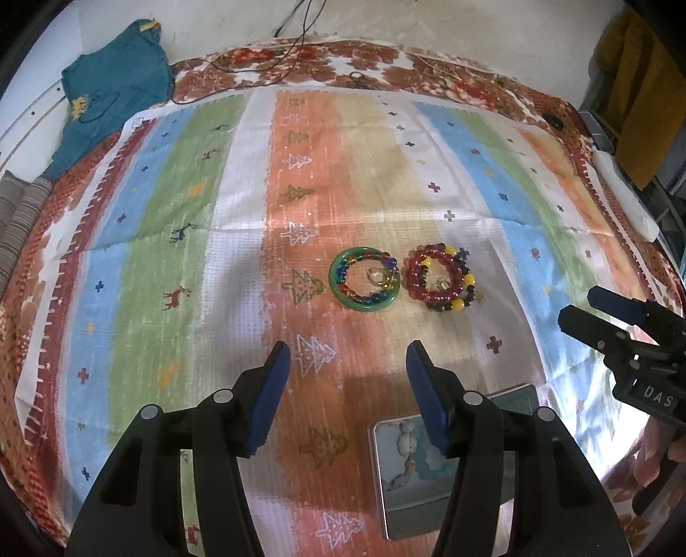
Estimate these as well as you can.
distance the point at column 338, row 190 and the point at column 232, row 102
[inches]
Approximately 14.4 in
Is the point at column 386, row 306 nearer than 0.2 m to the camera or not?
Nope
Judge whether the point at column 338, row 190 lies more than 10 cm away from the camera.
Yep
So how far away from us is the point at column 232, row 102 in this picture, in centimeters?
Approximately 42.4 cm
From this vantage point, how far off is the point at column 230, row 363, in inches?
Approximately 8.3 in
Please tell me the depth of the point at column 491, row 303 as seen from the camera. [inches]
Approximately 10.7 in
